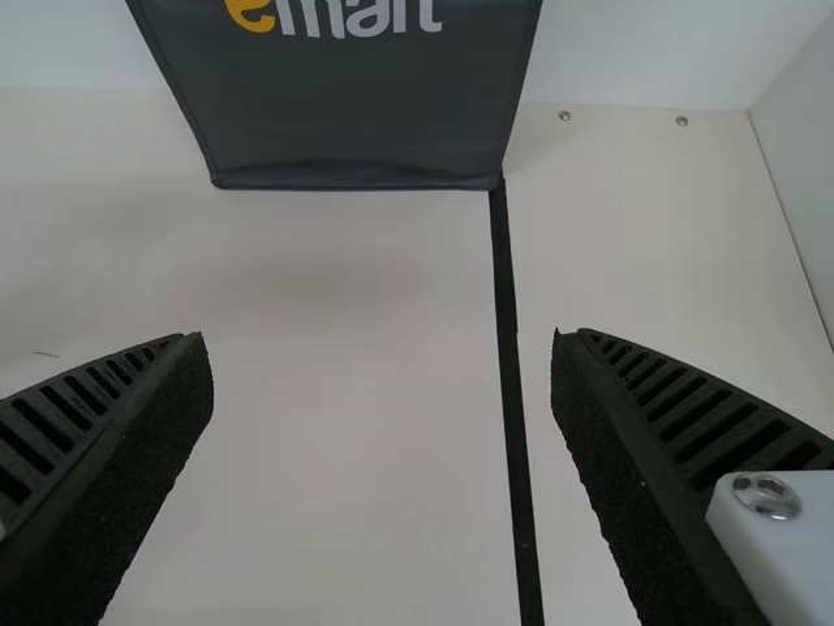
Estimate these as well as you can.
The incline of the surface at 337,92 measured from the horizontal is 86 deg.
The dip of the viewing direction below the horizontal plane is 65 deg.
